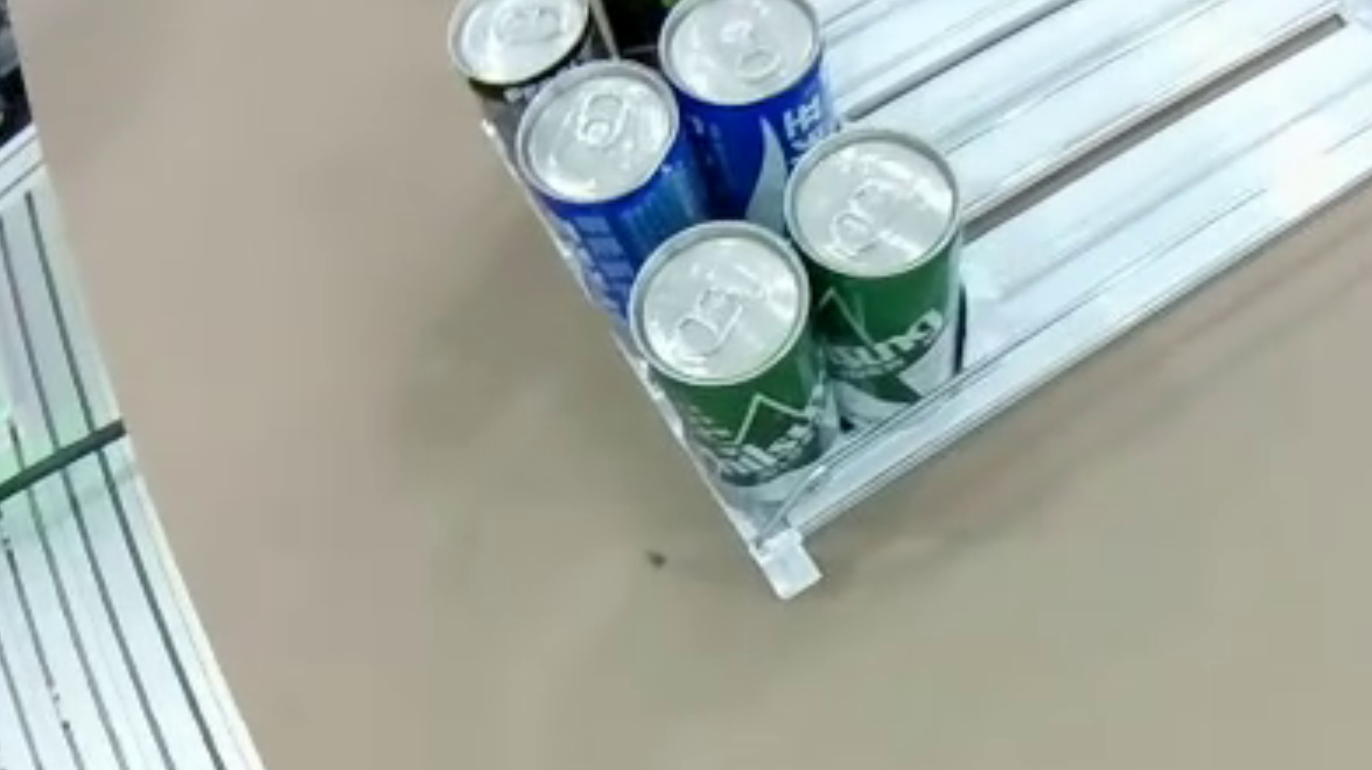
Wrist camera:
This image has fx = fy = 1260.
width of the silver-topped can located at 722,295 in scene = 4.5 centimeters
